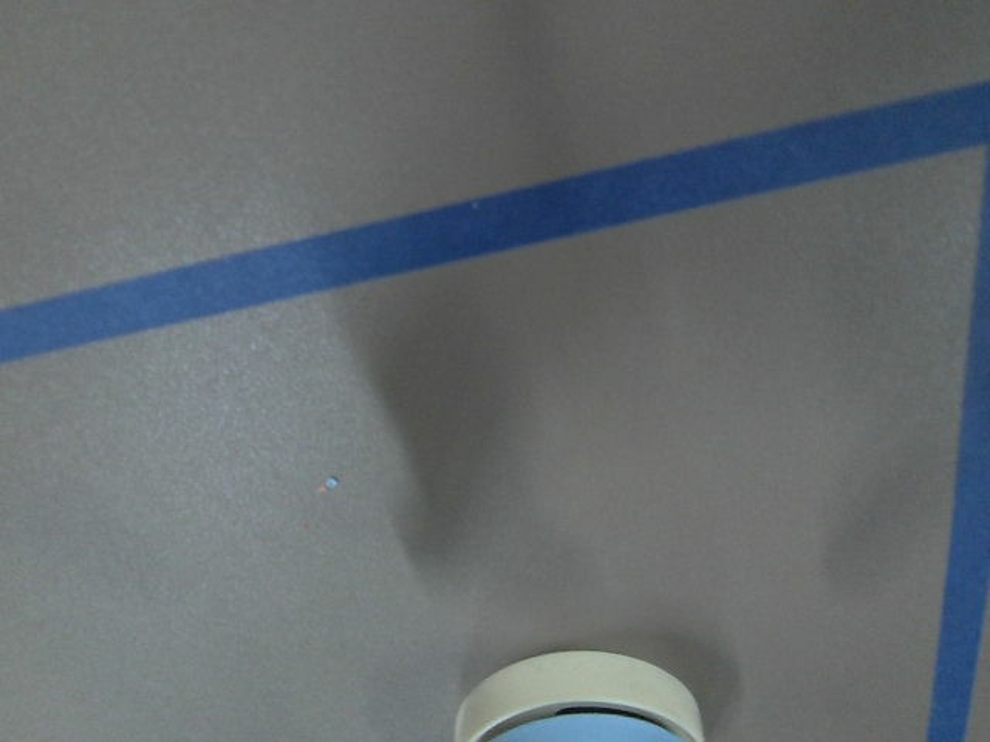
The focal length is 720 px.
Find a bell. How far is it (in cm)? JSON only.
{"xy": [582, 699], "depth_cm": 17.5}
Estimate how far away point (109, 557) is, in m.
0.170
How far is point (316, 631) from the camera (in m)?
0.182
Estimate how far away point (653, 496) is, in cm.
16.1
